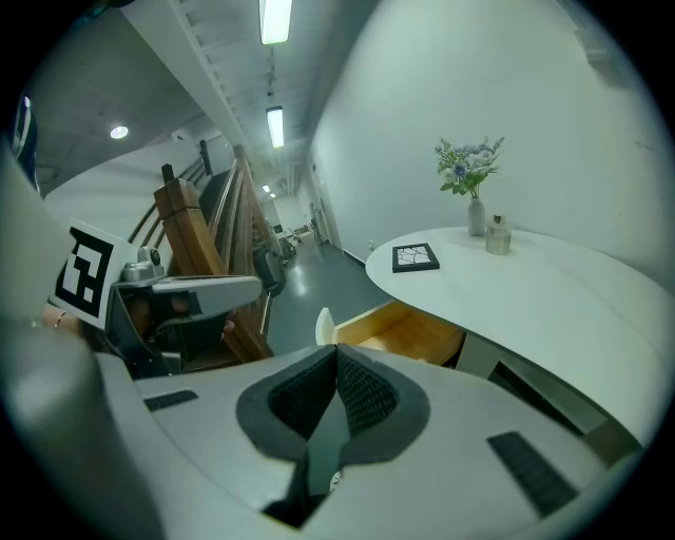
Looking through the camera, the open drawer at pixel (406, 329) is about 19 in away.
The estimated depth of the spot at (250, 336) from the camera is 31 in.
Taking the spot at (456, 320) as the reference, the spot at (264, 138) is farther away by 74 in.
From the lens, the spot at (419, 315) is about 19 in away.
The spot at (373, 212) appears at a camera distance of 54 in.
